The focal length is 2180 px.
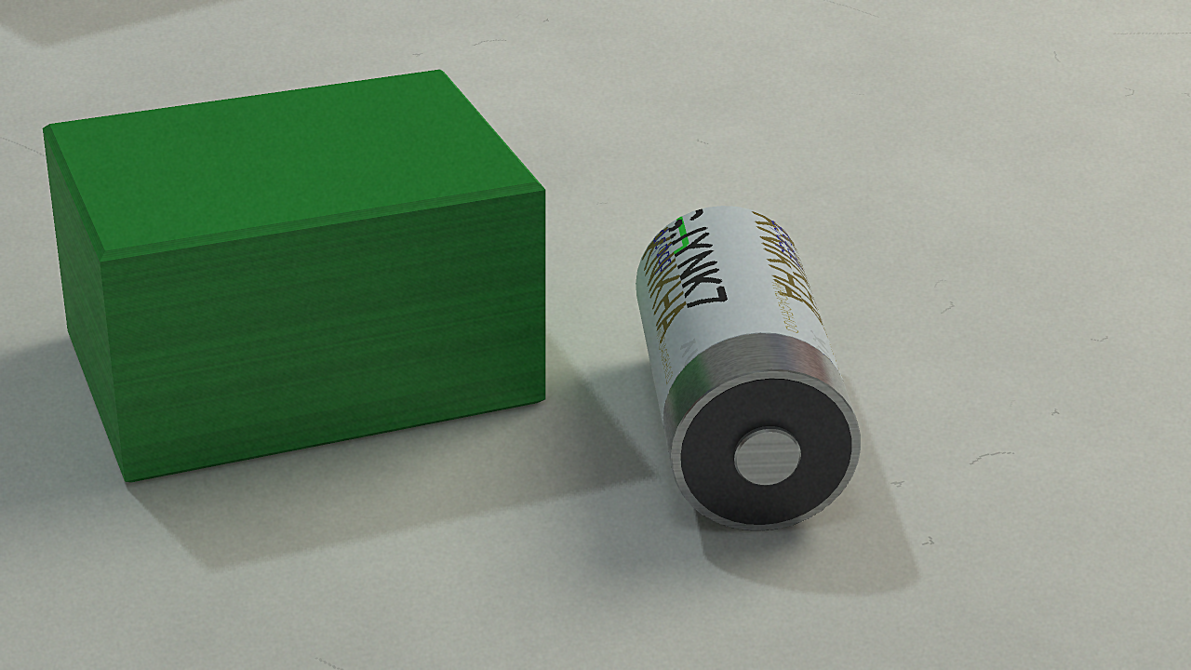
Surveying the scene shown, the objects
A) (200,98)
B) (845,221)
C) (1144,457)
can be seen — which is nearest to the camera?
(1144,457)

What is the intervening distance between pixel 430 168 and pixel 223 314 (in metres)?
0.037

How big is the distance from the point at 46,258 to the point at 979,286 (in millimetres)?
158

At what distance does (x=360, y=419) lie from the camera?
0.319 metres

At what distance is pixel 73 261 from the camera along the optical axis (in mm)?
321

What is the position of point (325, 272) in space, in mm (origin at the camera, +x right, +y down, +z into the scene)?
(-38, -9, 305)

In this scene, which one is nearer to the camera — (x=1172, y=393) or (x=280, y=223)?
(x=280, y=223)

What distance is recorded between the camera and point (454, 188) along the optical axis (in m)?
0.310

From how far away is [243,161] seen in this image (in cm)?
31.7

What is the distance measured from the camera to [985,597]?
0.947ft

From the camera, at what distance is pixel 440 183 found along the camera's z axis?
1.021 feet

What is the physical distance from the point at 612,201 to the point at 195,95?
9.4 centimetres

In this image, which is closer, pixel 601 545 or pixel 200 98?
pixel 601 545

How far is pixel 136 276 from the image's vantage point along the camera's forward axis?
11.59 inches

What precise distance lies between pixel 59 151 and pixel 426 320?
0.060 meters

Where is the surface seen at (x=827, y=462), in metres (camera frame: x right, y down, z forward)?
(0.032, 0.017, 0.296)

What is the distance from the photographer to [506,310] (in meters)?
0.319

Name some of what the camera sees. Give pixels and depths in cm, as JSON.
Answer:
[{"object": "battery", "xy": [743, 371], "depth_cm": 28.9}]
